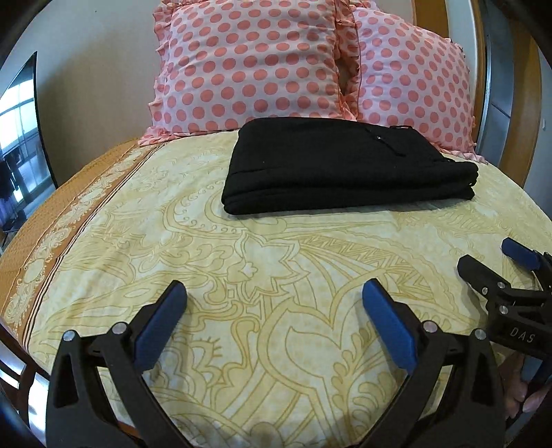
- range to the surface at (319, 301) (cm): 11.2
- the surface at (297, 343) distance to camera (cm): 9.3
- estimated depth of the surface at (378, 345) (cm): 8.8
